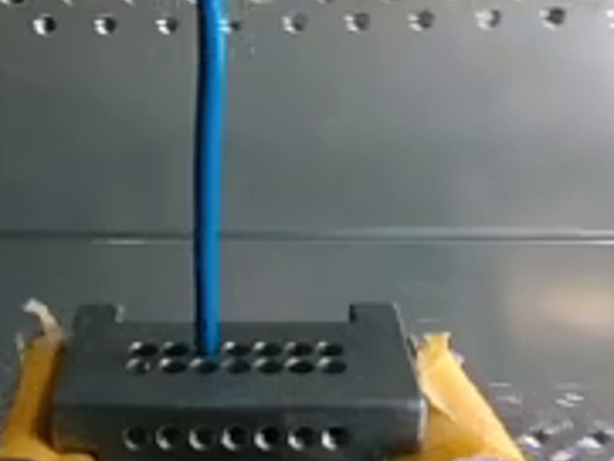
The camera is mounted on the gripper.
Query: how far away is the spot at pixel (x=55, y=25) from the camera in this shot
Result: 32.5 centimetres, roughly.
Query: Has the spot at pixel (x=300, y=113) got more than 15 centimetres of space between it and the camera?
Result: yep
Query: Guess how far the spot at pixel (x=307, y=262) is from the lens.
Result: Around 34.2 centimetres.
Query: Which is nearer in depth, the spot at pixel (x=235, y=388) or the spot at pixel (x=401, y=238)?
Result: the spot at pixel (x=235, y=388)
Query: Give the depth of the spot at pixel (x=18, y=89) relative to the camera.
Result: Around 32.6 centimetres.
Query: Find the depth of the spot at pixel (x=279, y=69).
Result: I'd say 32.7 centimetres.
